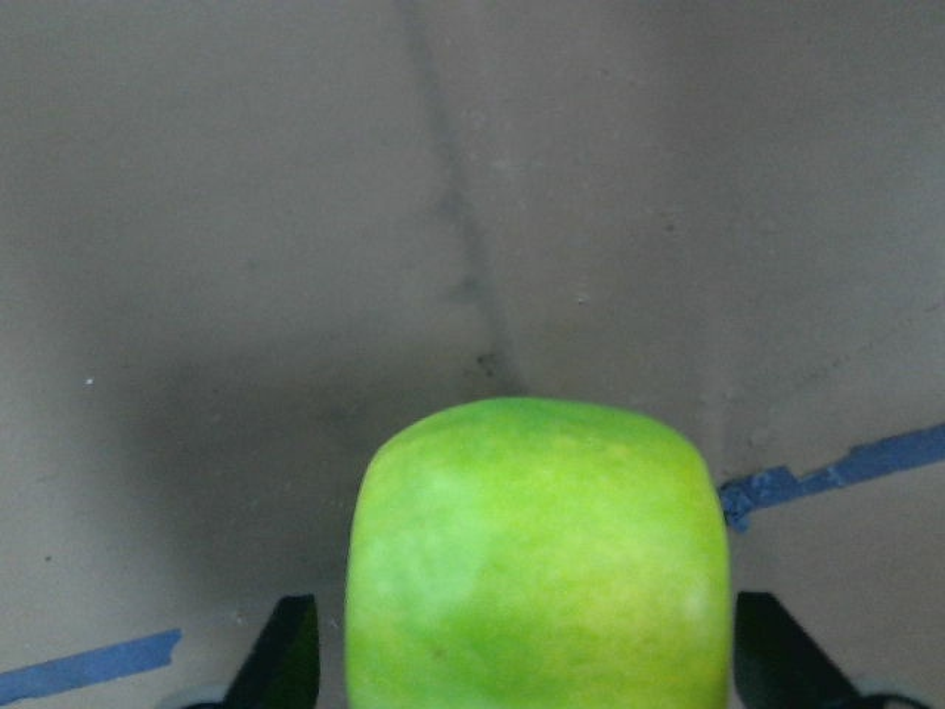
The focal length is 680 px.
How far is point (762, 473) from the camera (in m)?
0.175
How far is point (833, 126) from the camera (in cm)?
15.5
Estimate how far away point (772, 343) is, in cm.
16.7
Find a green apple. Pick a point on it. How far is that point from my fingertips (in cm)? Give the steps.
Where the fingertips would meet: at (529, 602), depth ≈ 16.0 cm
Green apple: at (539, 557), depth ≈ 10.5 cm
Forward = object depth − fingertip depth = 10.5 − 16.0 = -5.5 cm
Right of the fingertips ≈ -0.2 cm
Down from the fingertips ≈ -2.7 cm
Distance = √(forward² + right² + down²) = √((-5.5)² + (-0.2)² + (-2.7)²) = 6.1 cm
